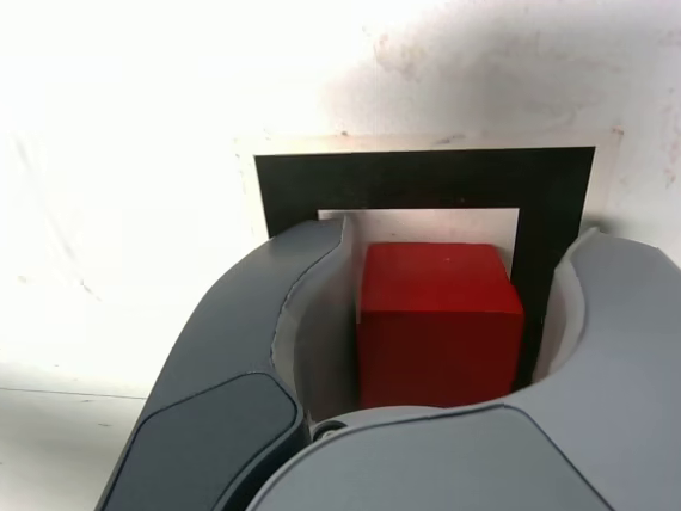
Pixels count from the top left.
the spot at pixel (406, 270) → the red cube seen at (437, 320) length: 0.021 m.
the spot at pixel (28, 23) → the spot at pixel (194, 474) length: 0.137 m.
the spot at pixel (321, 136) → the spot at pixel (132, 75) length: 0.058 m.
the spot at pixel (75, 28) → the spot at pixel (225, 453) length: 0.127 m.
the red cube seen at (437, 320) z distance from camera: 0.117 m.
the spot at pixel (75, 28) observed depth: 0.132 m.
the spot at pixel (321, 136) depth estimate: 0.137 m.
far object the spot at pixel (194, 474) vs the spot at pixel (132, 75): The spot at pixel (132, 75).
